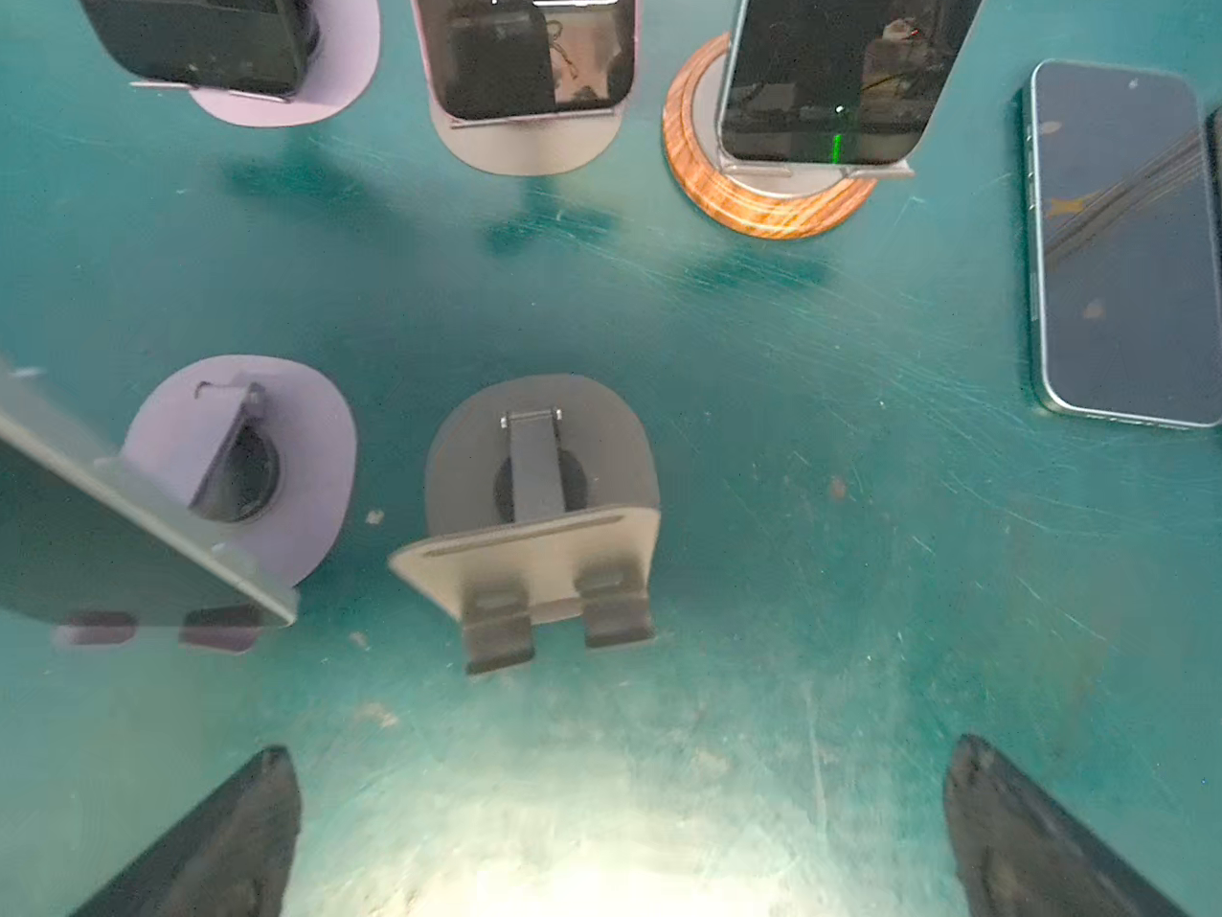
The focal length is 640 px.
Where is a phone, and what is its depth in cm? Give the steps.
Position in the image: (1131, 348)
Opposite edges: (1111, 67), (1137, 422)
Apparent size = sqrt((1137 - 1111)^2 + (422 - 67)^2) = 356 px
Actual size ≈ 15.0 cm
Depth = focal length * actual size / apparent size = 640 * 15.0 / 356 = 27.0 cm
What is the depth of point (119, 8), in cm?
20.2
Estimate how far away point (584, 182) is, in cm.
26.2
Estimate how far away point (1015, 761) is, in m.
0.212
